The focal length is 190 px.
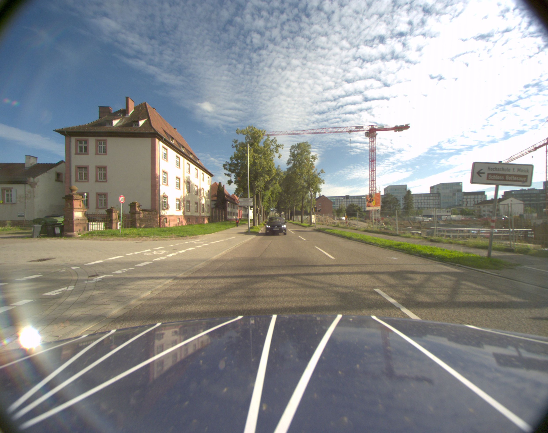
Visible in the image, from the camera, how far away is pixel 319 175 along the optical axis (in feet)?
102

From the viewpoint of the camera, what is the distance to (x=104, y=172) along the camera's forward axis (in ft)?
77.6

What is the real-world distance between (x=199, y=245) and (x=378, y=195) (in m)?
20.4

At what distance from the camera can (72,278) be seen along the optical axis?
5.24m

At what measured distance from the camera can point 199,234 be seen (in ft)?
55.3

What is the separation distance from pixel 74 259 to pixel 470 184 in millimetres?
14498

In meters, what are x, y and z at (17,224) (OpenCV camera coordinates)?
(-31.13, 0.64, 23.24)

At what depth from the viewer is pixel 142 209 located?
20961mm

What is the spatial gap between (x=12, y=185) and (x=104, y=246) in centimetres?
2629

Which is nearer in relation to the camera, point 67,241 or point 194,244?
point 194,244

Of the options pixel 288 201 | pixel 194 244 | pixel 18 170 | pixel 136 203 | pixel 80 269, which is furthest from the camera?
pixel 288 201

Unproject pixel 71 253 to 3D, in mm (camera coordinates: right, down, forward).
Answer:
(-9070, 1537, 8572)

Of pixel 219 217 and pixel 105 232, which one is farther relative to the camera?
pixel 219 217

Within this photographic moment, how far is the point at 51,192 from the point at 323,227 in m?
36.6

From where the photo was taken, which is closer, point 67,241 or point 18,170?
point 67,241

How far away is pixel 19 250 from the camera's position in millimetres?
9072

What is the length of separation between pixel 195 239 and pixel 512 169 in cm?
1604

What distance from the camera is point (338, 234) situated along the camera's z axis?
17.1 metres

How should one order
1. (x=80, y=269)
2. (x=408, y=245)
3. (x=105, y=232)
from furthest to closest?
(x=105, y=232)
(x=408, y=245)
(x=80, y=269)

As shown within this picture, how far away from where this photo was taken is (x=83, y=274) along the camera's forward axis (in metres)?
5.56

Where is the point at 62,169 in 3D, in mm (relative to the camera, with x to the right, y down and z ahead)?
(-29095, -6756, 26289)

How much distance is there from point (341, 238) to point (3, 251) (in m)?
19.5

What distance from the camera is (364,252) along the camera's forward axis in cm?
919
